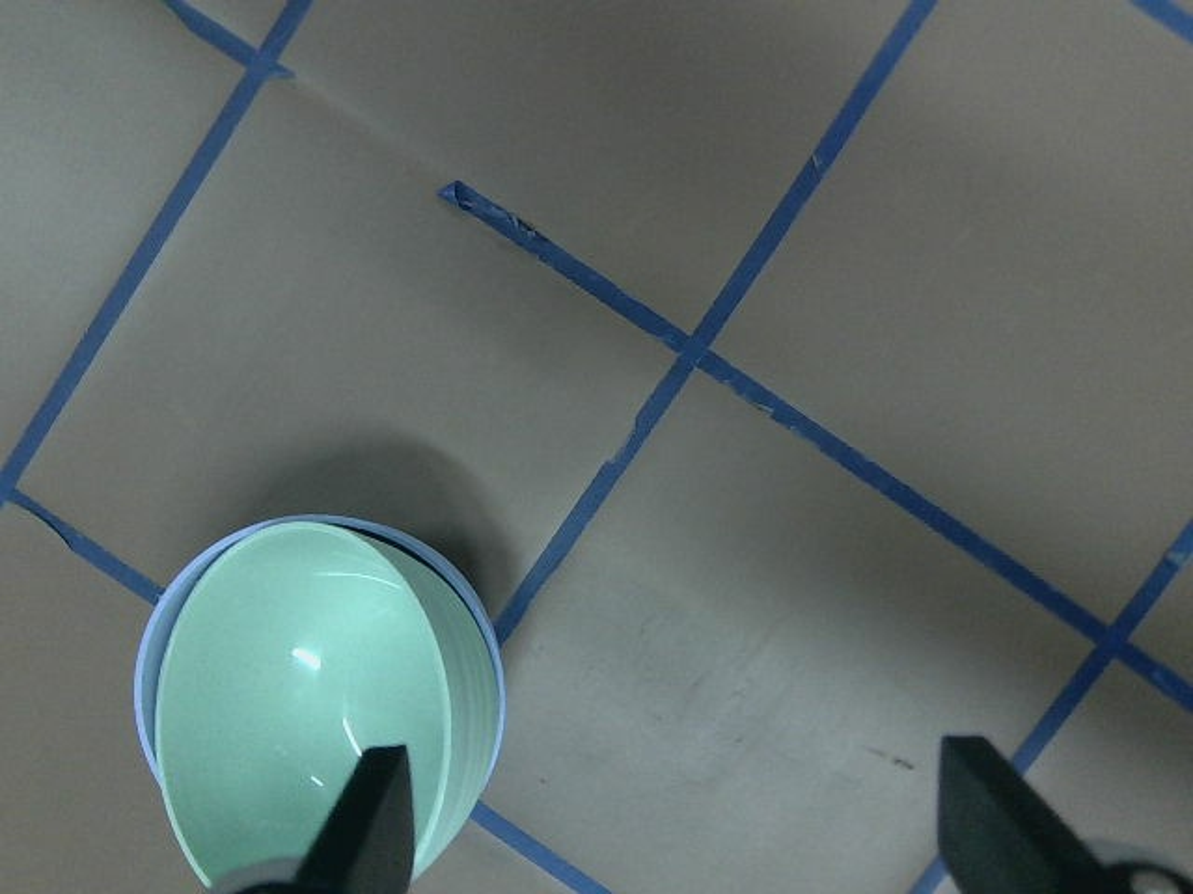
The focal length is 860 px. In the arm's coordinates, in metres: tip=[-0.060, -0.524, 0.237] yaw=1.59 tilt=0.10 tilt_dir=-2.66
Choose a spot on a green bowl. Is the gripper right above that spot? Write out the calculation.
Green bowl: pixel (312, 652)
Where the gripper would land: (656, 559)
Offset right in the image ~ -0.163 m
Offset up in the image ~ -0.042 m
Image right, in the arm's axes = (cos(yaw), sin(yaw)) = (cos(1.59), sin(1.59)) = (-0.019, 1.000)
Image up, in the arm's axes = (-sin(yaw), cos(yaw)) = (-1.000, -0.019)
Move = offset right * image right + offset up * image up = -0.163 * (-0.019, 1.000) + (-0.042) * (-1.000, -0.019) = (0.045, -0.162) m
New position = tip + move = (-0.060, -0.524) + (0.045, -0.162) = (-0.015, -0.686) m
Length of the move = sqrt(0.045**2 + (-0.162)**2) = 0.168 m
Lined up (within 0.02 m)? 0.168 >= 0.02, so no
